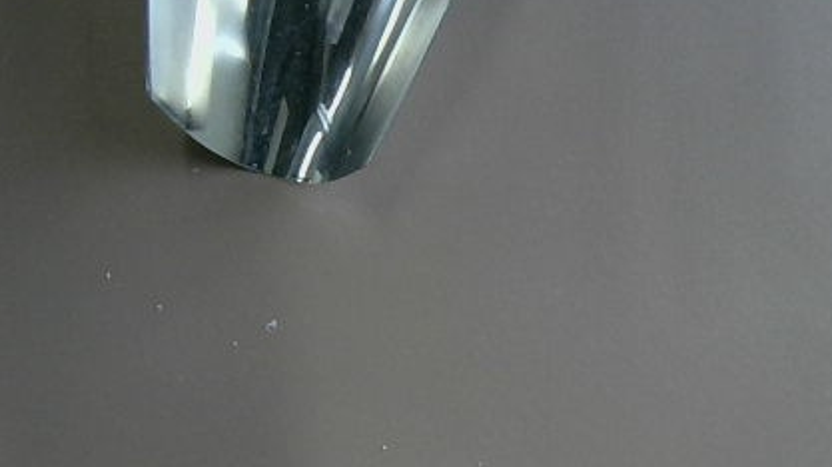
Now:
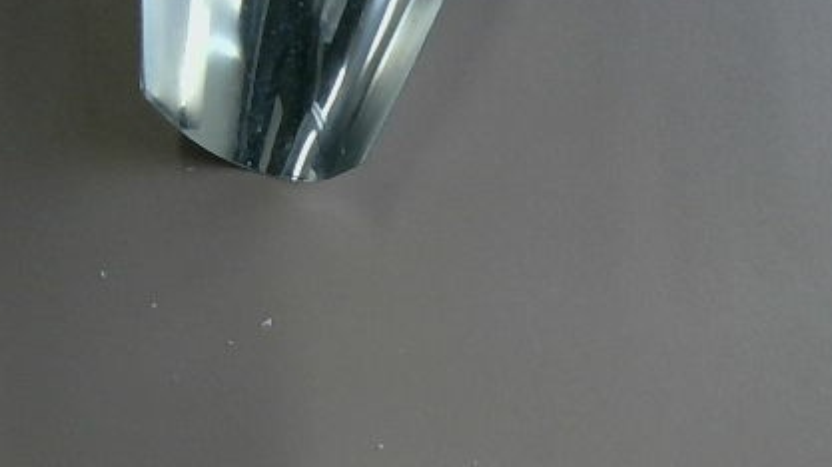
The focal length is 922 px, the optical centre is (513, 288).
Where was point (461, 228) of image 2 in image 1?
[466, 230]
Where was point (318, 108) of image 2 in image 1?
[324, 110]
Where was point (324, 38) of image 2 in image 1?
[330, 40]
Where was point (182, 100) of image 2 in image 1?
[188, 102]
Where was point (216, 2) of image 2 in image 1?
[222, 4]
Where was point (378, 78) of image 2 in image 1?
[383, 80]
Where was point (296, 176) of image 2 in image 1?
[301, 178]
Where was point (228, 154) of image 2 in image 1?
[233, 156]
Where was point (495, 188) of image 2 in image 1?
[500, 190]
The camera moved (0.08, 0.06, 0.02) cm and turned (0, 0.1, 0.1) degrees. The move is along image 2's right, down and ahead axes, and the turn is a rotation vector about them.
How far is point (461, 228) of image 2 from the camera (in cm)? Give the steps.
Match in image 1: (466, 230)
Lens distortion: small
With the camera's turn undone = (466, 230) rotated by (0, -0.1, -0.1) degrees = (464, 230)
Disparity in x = 464 - 461 = 3 px, too small to triangulate
Estimated depth: about 29.6 cm
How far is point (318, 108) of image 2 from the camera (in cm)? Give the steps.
Match in image 1: (324, 110)
Lens distortion: small
With the camera's turn undone = (324, 110) rotated by (0, -0.1, -0.1) degrees = (322, 110)
Disparity in x = 322 - 318 = 4 px, too small to triangulate
Estimated depth: about 28.2 cm
